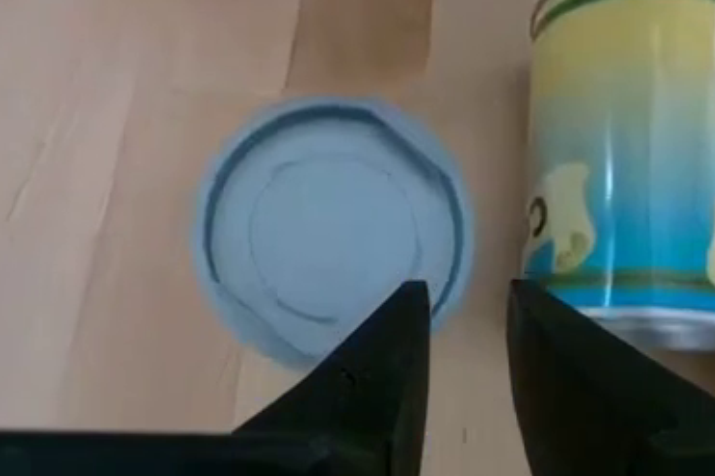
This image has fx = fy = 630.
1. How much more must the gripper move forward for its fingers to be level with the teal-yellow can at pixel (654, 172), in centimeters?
4.9 centimetres.
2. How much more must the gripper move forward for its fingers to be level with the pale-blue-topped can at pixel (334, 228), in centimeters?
4.2 centimetres.
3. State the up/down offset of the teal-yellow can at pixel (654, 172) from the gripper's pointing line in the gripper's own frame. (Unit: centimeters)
0.9 centimetres up.
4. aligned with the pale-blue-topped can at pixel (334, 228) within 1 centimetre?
No.
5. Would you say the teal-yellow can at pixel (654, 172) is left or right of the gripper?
Right.
